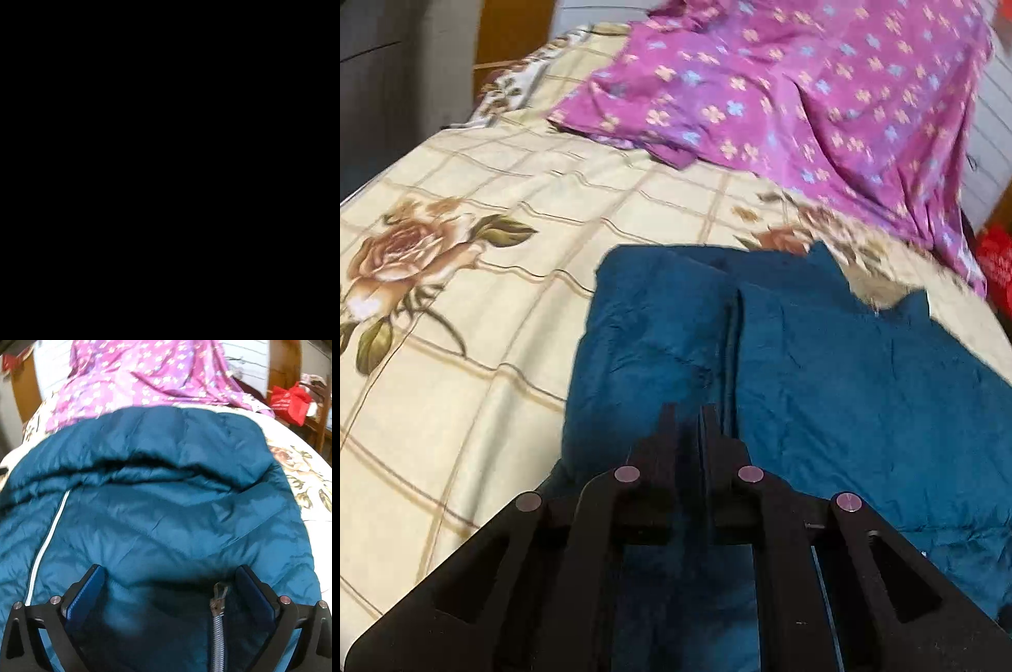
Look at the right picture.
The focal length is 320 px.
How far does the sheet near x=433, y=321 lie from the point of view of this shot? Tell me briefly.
That's 19.3 cm.
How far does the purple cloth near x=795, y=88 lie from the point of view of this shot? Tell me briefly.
That's 56.8 cm.
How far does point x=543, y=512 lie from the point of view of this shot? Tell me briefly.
That's 6.1 cm.
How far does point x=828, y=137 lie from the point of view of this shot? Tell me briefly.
That's 64.8 cm.
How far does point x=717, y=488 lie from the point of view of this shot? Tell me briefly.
That's 7.2 cm.
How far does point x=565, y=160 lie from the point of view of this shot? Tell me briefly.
That's 39.8 cm.
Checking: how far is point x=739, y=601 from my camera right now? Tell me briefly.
About 9.3 cm.
